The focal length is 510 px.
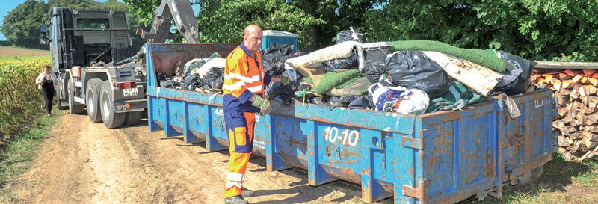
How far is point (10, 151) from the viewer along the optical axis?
8.05 m

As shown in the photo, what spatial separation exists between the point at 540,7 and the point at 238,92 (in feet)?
23.2

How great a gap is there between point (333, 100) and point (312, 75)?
685mm

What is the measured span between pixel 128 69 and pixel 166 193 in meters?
4.68

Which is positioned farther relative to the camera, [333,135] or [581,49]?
[581,49]

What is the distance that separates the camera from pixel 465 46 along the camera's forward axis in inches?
481

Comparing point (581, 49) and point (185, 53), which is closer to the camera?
point (185, 53)

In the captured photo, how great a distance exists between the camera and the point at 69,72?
474 inches

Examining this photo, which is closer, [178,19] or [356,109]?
[356,109]

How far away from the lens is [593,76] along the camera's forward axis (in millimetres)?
6402

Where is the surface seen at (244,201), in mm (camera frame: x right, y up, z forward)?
(-495, -907, 4648)

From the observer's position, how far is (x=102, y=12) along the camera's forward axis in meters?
12.6

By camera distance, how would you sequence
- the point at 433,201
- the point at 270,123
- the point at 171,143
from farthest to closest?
the point at 171,143, the point at 270,123, the point at 433,201

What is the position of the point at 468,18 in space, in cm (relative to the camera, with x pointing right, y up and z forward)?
(385, 190, 1158)

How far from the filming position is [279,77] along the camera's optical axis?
16.9ft

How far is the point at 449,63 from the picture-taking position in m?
4.36

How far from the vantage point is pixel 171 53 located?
790cm

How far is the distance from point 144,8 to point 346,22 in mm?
6853

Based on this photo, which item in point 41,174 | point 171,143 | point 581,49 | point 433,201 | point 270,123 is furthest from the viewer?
point 581,49

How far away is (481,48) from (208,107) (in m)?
7.73

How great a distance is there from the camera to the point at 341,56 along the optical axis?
5.03m

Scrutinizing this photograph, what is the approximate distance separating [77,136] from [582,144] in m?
8.13

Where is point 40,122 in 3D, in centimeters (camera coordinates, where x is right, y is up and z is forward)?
(-575, -47, 1134)
